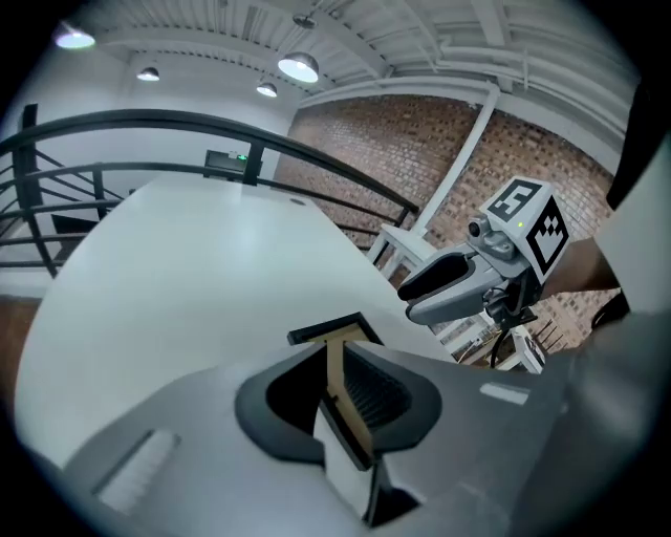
(1) How far from the spot at (322, 185) is the spot at (390, 202) (meters)? Answer in JSON.
Solution: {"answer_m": 1.62}
(2) depth check: the spot at (284, 246) vs the spot at (390, 202), which is farther
Answer in JSON.
Solution: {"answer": "spot at (390, 202)"}
(3) Estimate how far from the lens the spot at (197, 206) is. (in meters) Answer in JSON.
Solution: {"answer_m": 0.29}
